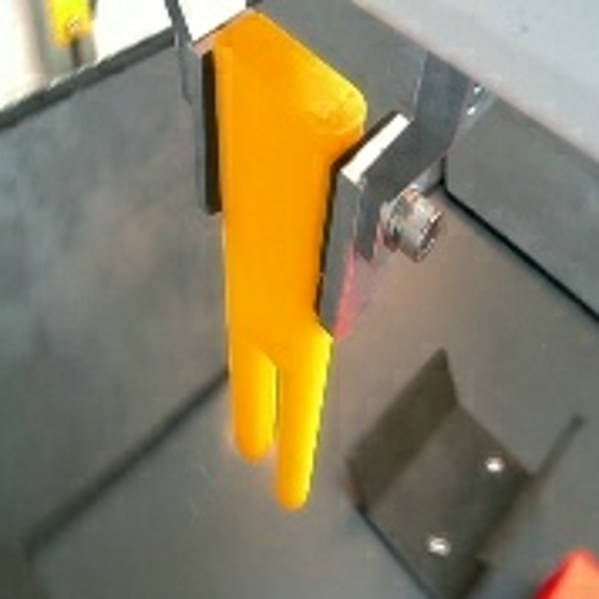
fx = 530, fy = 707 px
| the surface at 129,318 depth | 399 mm. |
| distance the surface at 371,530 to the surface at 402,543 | 23 mm. |
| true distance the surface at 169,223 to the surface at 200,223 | 27 mm. |
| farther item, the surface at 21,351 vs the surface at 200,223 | The surface at 200,223. |
